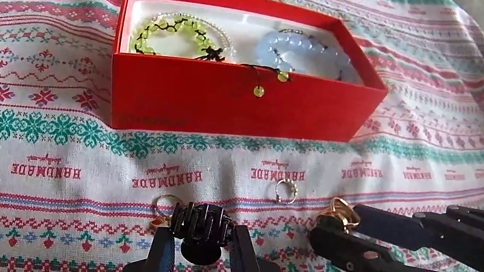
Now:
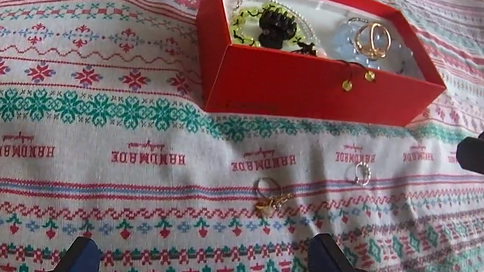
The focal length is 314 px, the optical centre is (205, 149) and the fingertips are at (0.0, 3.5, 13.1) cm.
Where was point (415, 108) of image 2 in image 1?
[354, 118]
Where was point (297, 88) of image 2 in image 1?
[201, 99]
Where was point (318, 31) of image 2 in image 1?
[238, 42]
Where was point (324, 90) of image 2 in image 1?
[234, 99]
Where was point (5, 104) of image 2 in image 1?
out of view
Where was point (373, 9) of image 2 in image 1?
[308, 19]
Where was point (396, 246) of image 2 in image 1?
out of view
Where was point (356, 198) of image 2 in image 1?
[276, 218]
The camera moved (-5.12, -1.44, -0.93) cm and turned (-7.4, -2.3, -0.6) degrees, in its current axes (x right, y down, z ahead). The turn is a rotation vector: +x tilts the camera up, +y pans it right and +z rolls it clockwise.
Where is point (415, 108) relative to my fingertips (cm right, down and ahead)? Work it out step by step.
Same point in image 1: (354, 118)
Lens distortion: too large to triangulate
Depth ≈ 20.8 cm
Right of the camera ≈ 16.7 cm
Down from the camera ≈ -3.3 cm
Offset = (right, down, depth) − fingertips = (16.7, -3.3, 20.8) − (0.0, 3.5, 13.1) = (16.7, -6.8, 7.7) cm
Would closing now pinch that exact spot? no
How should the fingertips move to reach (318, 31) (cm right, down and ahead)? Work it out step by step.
Same point in image 1: (238, 42)
Lens distortion: too large to triangulate
Depth ≈ 20.9 cm
Right of the camera ≈ 8.3 cm
Down from the camera ≈ -8.7 cm
Offset = (right, down, depth) − fingertips = (8.3, -8.7, 20.9) − (0.0, 3.5, 13.1) = (8.3, -12.2, 7.8) cm
Would closing now pinch that exact spot? no
